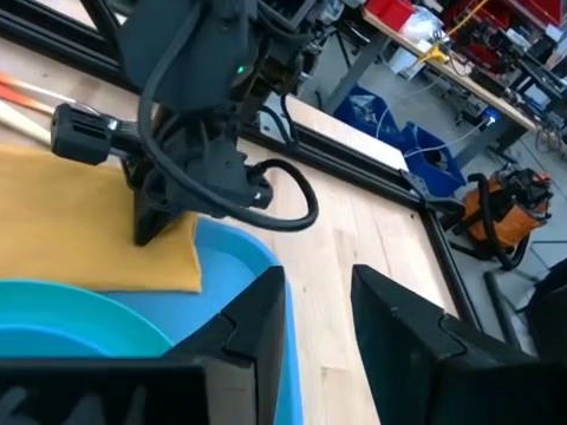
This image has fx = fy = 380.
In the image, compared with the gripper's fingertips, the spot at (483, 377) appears lower.
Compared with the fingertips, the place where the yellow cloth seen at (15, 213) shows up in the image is higher.
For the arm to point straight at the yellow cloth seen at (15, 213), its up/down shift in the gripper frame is 5.0 centimetres down.
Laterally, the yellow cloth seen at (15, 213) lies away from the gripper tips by 22.3 centimetres left.
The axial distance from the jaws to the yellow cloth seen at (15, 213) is 18.8 centimetres.
